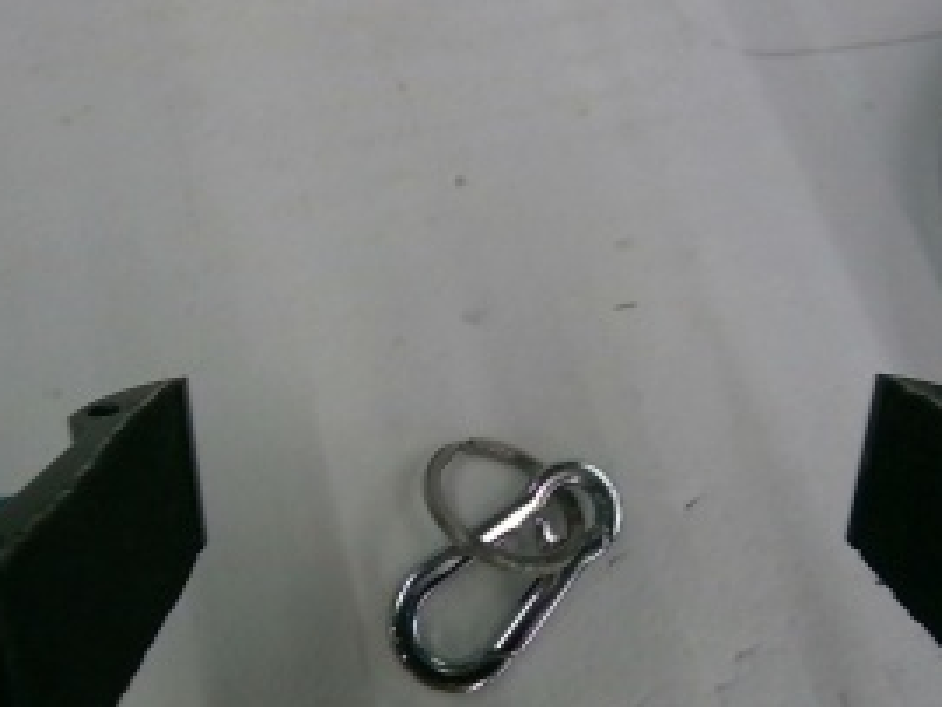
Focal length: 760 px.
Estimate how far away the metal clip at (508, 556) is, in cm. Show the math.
Physical size ≈ 4.2 cm
Endpoints: (474, 687), (534, 460)
Size in pixels = √((534 - 474)² + (687 - 460)²) = 235 px
Depth = focal length × physical size / size in pixels = 760 × 4.2 / 235 = 13.6 cm
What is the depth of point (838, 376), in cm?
16.0
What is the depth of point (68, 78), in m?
0.161
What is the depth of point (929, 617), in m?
0.084
